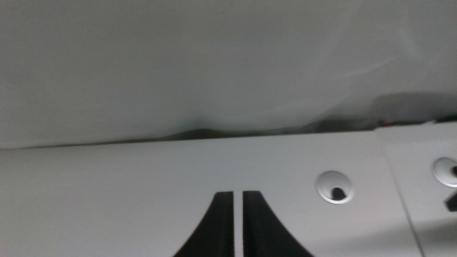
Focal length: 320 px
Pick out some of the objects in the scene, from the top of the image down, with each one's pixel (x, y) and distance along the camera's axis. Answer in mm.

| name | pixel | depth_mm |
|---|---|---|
| translucent plastic sheet | [77, 72] | 408 |
| black plastic part | [337, 193] | 518 |

